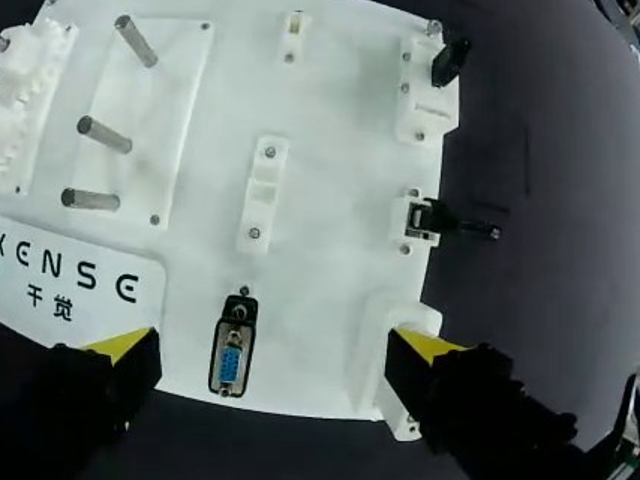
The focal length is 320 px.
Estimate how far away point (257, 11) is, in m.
0.16
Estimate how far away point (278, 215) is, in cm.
15.9
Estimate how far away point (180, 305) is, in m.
0.16
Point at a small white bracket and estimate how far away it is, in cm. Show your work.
Location: (269, 158)
Endpoints: (250, 252), (273, 137)
Size in the image = sqrt((273 - 250)^2 + (252 - 137)^2) = 117 px
Real size: about 5.9 cm
Depth = focal length * real size / size in the image = 320 * 5.9 / 117 = 16.1 cm
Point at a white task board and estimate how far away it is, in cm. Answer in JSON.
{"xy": [233, 86], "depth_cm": 15.8}
